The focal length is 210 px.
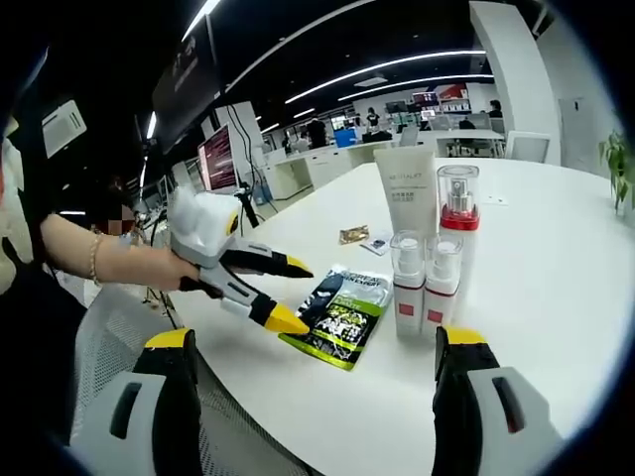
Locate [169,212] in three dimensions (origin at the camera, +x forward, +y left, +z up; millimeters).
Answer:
(171, 145, 26)

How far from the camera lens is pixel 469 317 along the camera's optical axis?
18.5 cm

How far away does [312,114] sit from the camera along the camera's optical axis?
206.71 inches

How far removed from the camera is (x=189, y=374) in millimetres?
61

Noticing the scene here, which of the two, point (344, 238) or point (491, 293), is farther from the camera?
point (344, 238)

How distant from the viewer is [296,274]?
302 mm

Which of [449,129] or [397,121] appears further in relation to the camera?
[397,121]

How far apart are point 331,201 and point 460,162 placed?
653 mm

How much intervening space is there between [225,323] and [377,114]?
6.13 metres

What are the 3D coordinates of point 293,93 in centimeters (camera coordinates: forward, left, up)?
(451.9, 57.2, 379.4)

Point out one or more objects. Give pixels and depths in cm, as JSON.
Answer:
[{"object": "gold sachet", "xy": [354, 233], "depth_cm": 45.9}]

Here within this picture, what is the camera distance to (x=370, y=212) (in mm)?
533

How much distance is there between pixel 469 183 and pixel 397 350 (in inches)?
7.12

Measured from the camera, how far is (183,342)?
3.15 inches

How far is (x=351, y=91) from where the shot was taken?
4812 millimetres

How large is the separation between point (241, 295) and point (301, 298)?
0.14m

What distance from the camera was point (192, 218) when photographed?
17.9 centimetres

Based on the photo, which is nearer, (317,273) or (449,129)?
(317,273)
